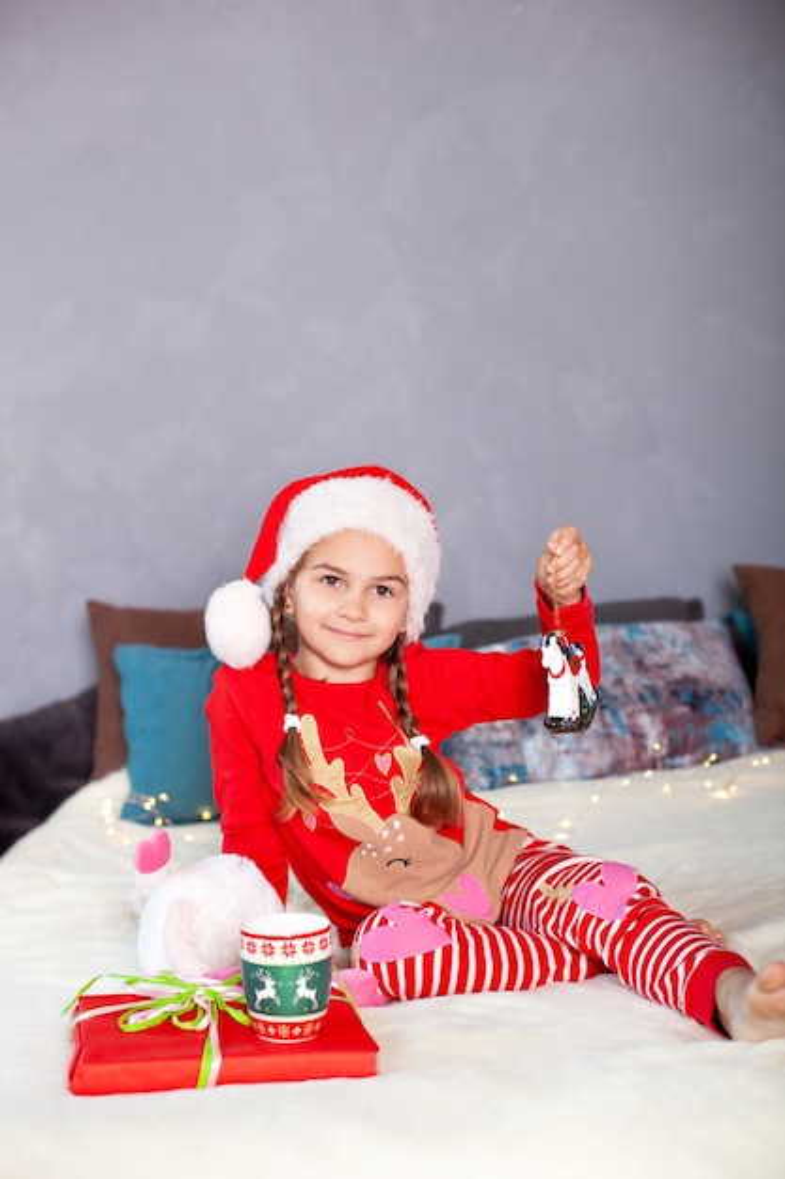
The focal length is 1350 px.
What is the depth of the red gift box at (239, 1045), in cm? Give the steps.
Edges: (69, 1063), (378, 1045)
True span ≈ 27.5 cm
Span in pixels = √((378 - 69)² + (1063 - 1045)²) = 310 px
Distance = focal length × true span / span in pixels = 1350 × 27.5 / 310 = 119.8 cm
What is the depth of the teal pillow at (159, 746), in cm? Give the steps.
Edges: (163, 647), (163, 825)
True span ≈ 32.3 cm
Span in pixels = 825 - 647 = 178 px
Distance = focal length × true span / span in pixels = 1350 × 32.3 / 178 = 245.0 cm
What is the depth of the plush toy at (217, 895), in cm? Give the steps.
Edges: (160, 829), (160, 974)
True span ≈ 17.2 cm
Span in pixels = 974 - 829 = 145 px
Distance = focal length × true span / span in pixels = 1350 × 17.2 / 145 = 160.1 cm
